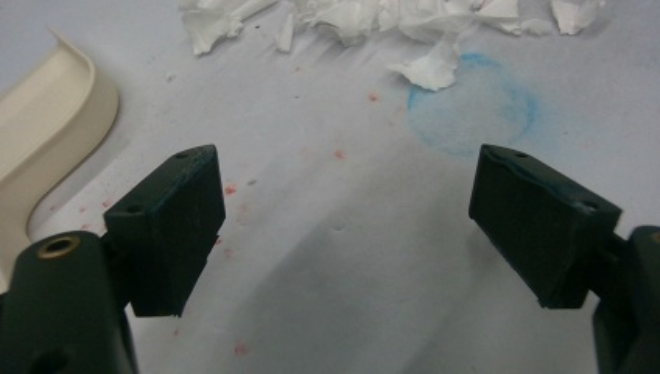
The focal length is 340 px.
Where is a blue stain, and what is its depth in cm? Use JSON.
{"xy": [484, 111], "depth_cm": 12.4}
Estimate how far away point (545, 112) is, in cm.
11.9
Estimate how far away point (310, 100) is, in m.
0.146
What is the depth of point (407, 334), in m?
0.097
